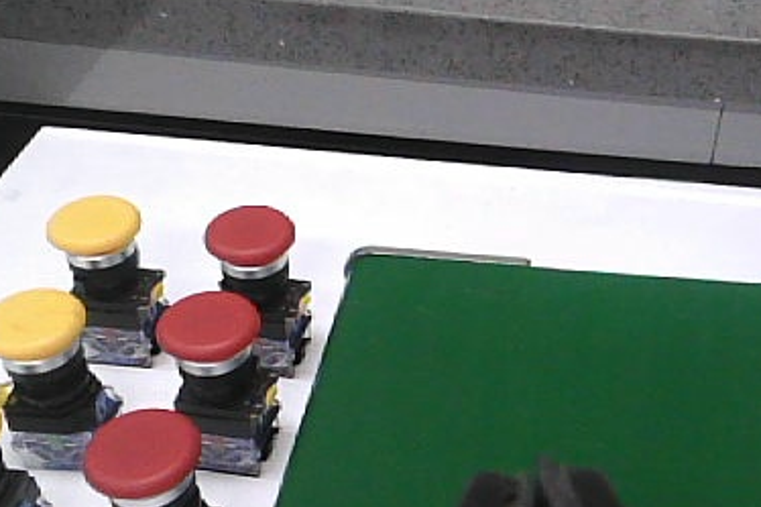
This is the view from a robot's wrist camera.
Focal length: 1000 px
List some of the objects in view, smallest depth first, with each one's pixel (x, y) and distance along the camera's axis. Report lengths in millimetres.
- red and black cylinder: [232, 400], 404 mm
- red and black cylinder: [251, 245], 424 mm

